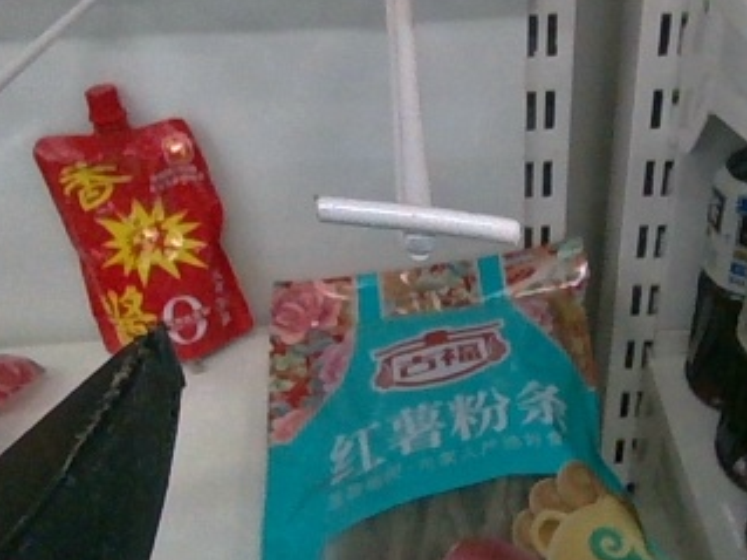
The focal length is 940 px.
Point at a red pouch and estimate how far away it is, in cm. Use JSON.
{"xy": [139, 223], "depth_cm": 54.9}
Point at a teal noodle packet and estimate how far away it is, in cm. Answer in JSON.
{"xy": [455, 514], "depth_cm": 42.6}
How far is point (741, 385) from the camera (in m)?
0.545
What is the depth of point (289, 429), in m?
0.513
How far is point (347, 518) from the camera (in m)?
0.443
